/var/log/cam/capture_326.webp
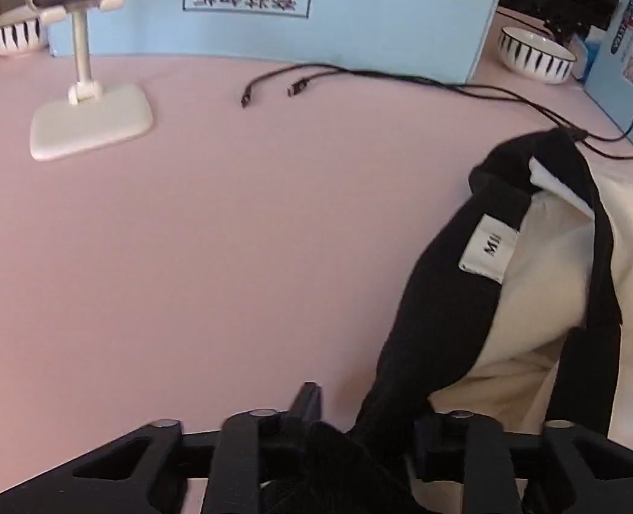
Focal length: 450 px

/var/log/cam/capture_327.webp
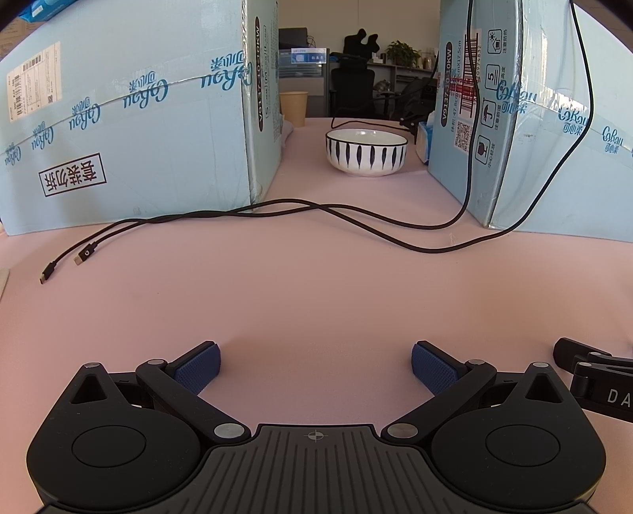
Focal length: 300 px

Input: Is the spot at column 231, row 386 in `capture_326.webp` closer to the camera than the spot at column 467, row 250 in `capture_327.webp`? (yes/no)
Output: yes
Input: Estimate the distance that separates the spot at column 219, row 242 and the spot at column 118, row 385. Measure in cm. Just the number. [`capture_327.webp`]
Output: 17.6
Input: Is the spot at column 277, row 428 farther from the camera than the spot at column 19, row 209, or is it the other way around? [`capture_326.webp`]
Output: spot at column 19, row 209
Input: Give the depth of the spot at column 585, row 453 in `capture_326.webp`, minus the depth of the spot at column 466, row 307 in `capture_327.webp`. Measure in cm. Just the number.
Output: -10.5
